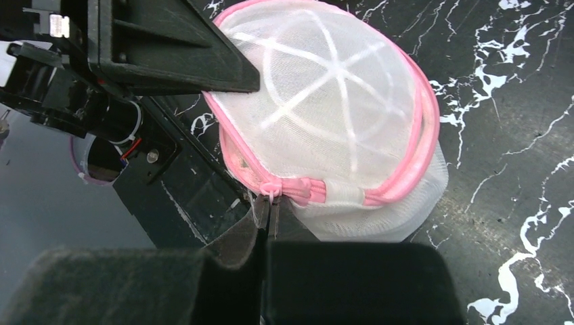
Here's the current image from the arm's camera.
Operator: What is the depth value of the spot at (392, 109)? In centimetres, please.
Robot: Close to 18.3 centimetres.
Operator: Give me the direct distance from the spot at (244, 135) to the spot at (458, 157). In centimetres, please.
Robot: That's roughly 20.5 centimetres.
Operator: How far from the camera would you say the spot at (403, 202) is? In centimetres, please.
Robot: I'd estimate 18.3 centimetres.
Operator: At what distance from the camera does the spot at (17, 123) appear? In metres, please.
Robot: 0.546 metres, roughly.
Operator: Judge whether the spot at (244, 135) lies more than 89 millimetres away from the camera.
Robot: yes
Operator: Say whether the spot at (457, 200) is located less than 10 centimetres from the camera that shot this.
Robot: no
